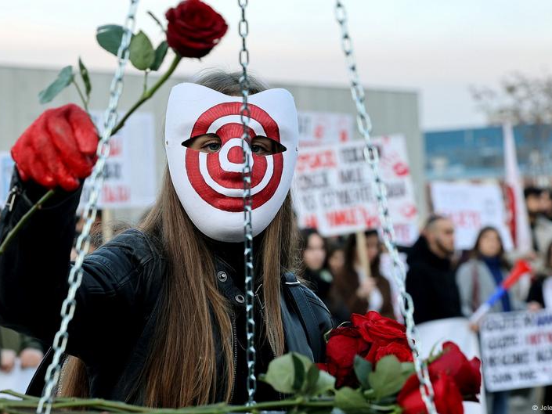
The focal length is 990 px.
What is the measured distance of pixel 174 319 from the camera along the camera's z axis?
101 inches

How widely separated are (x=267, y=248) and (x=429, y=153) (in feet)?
137

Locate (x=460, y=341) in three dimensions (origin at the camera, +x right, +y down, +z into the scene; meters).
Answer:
(1.45, 1.07, 7.89)

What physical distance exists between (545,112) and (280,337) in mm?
27073

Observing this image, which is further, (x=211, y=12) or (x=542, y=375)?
(x=542, y=375)

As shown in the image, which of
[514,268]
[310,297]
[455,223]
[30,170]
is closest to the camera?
[30,170]

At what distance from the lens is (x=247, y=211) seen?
2.46 meters

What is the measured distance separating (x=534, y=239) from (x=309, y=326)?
8.69 metres

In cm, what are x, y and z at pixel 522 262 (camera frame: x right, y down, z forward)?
(204, 46, 827)

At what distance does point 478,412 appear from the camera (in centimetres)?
707

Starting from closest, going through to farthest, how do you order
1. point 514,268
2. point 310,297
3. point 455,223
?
point 310,297 → point 514,268 → point 455,223

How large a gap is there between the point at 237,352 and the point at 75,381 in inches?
17.4

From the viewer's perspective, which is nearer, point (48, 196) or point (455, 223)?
point (48, 196)

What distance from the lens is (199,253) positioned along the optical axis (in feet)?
8.82

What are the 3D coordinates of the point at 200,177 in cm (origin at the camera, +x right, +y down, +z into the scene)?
(-20, -8, 267)

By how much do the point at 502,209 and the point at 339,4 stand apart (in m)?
8.97

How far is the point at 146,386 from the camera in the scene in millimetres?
2492

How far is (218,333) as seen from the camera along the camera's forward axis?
260 cm

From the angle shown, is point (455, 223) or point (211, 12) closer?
point (211, 12)

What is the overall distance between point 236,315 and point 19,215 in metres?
0.86

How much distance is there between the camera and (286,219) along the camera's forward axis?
2963 millimetres

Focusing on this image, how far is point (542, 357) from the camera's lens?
865 cm

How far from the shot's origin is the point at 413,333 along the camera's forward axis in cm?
200
